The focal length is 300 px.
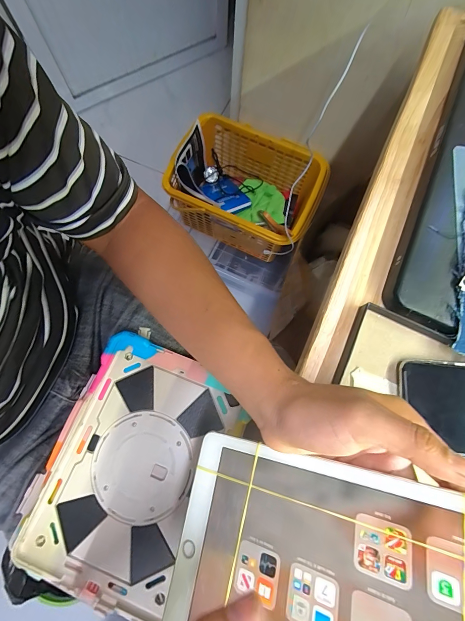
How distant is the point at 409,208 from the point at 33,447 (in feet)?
1.61

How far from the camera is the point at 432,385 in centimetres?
24.9

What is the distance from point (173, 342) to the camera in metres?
0.38

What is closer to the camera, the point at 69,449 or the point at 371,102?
the point at 69,449

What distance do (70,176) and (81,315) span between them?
7.79 inches

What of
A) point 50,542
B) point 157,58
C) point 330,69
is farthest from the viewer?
point 157,58

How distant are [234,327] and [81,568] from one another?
0.30 m

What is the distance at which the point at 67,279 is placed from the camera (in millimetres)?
396

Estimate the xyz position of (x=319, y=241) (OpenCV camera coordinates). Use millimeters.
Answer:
(223, -176, 783)

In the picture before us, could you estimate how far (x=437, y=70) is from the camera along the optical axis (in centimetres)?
33.3

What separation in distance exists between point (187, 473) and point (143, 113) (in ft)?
4.48

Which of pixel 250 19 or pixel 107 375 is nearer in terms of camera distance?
pixel 107 375

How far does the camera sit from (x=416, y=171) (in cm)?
30.9

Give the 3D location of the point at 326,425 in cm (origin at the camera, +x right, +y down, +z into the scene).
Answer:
(5.5, 6.8, 18.1)

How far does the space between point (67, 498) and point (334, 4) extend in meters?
0.81

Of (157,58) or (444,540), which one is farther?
(157,58)

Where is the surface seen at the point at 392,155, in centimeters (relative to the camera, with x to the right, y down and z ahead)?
(16.4, -15.8, 31.4)

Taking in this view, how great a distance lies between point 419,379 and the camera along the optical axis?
252 mm

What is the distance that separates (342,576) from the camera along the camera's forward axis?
0.19 meters

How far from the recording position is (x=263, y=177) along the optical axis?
2.850ft

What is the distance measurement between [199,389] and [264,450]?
0.14 m

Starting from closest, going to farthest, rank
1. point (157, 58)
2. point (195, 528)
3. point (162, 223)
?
point (195, 528) → point (162, 223) → point (157, 58)

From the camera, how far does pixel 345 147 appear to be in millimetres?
716
